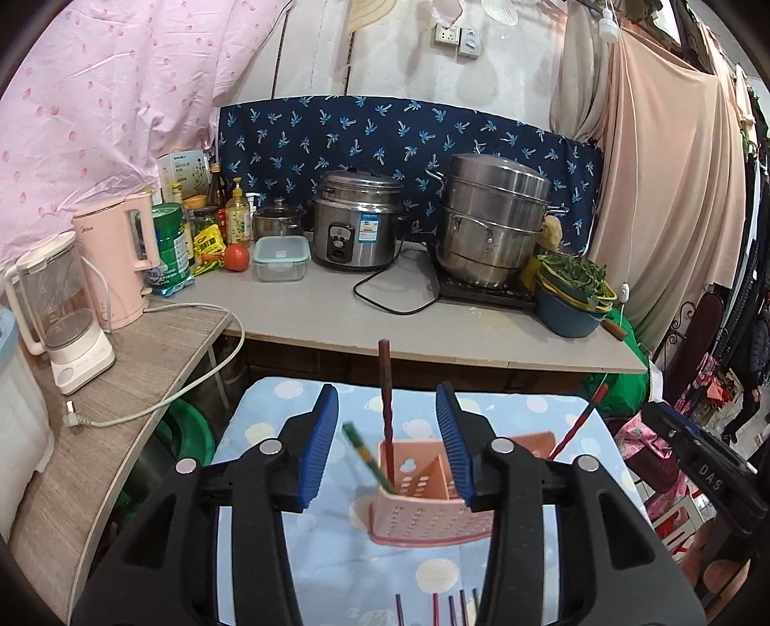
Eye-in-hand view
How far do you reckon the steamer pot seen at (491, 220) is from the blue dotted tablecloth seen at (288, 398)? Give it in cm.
56.8
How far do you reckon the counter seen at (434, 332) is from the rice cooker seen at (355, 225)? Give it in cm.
33.5
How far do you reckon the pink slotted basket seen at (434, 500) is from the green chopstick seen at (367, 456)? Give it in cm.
7.5
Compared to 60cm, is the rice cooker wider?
no
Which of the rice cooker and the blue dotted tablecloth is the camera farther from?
rice cooker
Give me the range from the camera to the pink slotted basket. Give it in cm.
19.9
